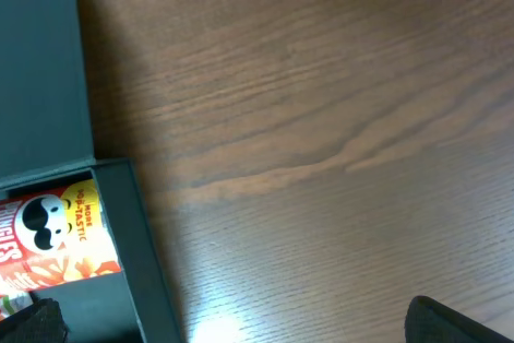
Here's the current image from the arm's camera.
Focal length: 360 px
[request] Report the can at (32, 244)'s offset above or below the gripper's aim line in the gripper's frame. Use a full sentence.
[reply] The up/down offset of the can at (32, 244) from the tool axis, in the end effector's frame, is 1.8in down.
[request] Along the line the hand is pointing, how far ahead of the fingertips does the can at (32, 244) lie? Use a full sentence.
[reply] Along the tool axis, the can at (32, 244) sits beyond the tool tip by 4.4in.
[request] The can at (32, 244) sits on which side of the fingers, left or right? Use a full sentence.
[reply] Measured against the claw, the can at (32, 244) lies left.
